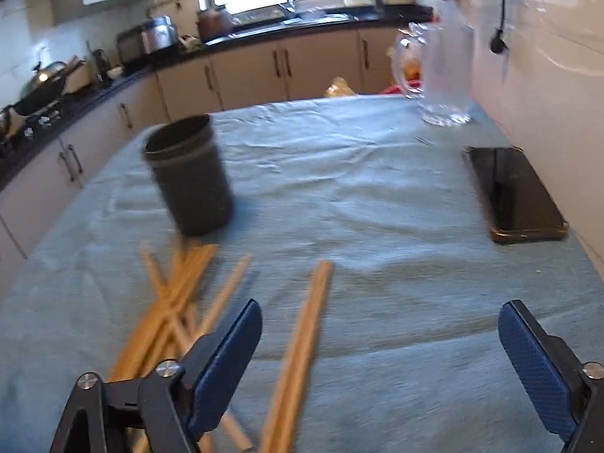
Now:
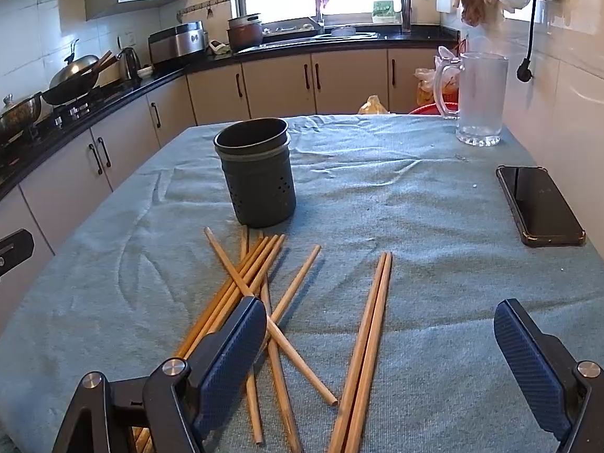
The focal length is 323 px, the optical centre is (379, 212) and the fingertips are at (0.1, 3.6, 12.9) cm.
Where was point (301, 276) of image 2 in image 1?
[228, 292]
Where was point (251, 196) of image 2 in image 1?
[183, 203]
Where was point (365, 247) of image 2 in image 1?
[303, 254]
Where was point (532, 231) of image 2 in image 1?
[503, 225]
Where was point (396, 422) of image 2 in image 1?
out of view
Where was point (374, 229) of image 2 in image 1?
[316, 231]
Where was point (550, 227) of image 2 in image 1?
[525, 219]
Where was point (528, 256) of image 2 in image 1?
[497, 256]
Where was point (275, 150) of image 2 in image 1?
[198, 150]
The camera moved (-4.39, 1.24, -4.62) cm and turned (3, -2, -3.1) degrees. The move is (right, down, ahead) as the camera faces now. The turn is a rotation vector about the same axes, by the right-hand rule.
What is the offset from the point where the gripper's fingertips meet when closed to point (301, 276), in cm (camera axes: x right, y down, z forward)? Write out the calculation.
In image 1: (228, 292)
Lens distortion: too large to triangulate
Estimated depth ≈ 26.3 cm
Right of the camera ≈ -6.6 cm
Down from the camera ≈ 5.4 cm
From the fingertips = (right, down, depth) - fingertips = (-6.6, 5.4, 26.3) - (0.1, 3.6, 12.9) = (-6.7, 1.8, 13.4) cm
If I closed now, would that point be between the fingertips? no
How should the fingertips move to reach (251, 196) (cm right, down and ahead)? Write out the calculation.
In image 1: (183, 203)
Lens distortion: too large to triangulate
Estimated depth ≈ 31.8 cm
Right of the camera ≈ -13.4 cm
Down from the camera ≈ -1.6 cm
From the fingertips = (right, down, depth) - fingertips = (-13.4, -1.6, 31.8) - (0.1, 3.6, 12.9) = (-13.5, -5.2, 18.9) cm
If I closed now, would that point be between the fingertips? no
